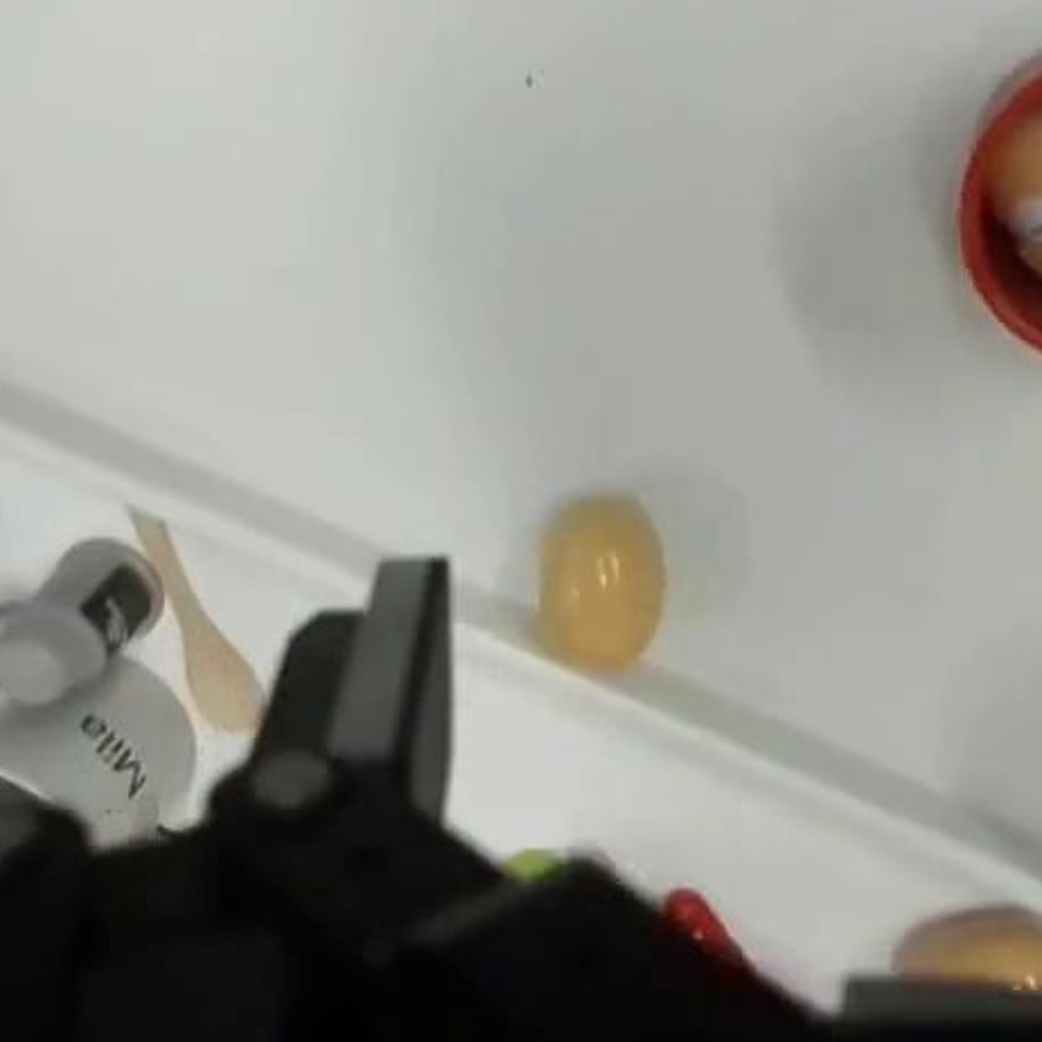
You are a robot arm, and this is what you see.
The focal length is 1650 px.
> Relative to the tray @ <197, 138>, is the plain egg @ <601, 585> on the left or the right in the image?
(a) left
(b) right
b
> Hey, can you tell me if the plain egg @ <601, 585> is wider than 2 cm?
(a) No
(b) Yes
b
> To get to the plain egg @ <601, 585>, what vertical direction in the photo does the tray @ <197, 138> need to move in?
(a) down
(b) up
a
